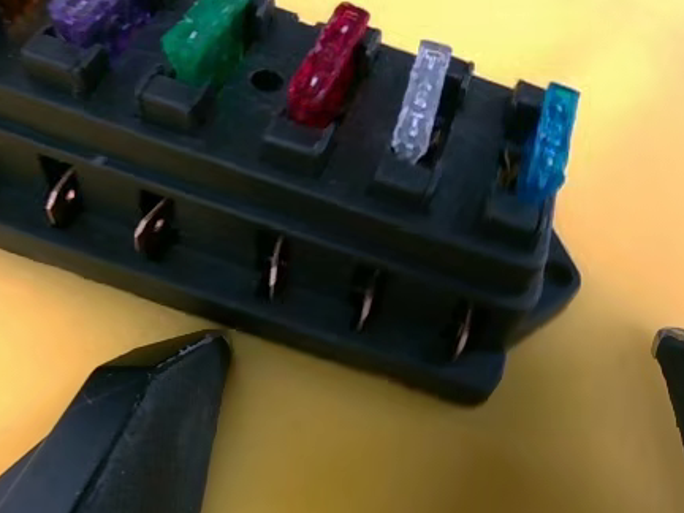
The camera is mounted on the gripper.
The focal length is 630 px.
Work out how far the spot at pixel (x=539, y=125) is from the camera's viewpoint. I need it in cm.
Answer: Somewhere near 8.3 cm.
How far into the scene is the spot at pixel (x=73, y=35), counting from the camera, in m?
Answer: Roughly 0.086 m.
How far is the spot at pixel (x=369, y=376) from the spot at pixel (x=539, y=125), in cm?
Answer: They're about 4.7 cm apart.
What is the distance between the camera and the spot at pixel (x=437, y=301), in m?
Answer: Approximately 0.086 m.
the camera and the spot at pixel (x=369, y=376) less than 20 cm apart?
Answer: yes
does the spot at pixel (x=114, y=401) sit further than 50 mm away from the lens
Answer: yes
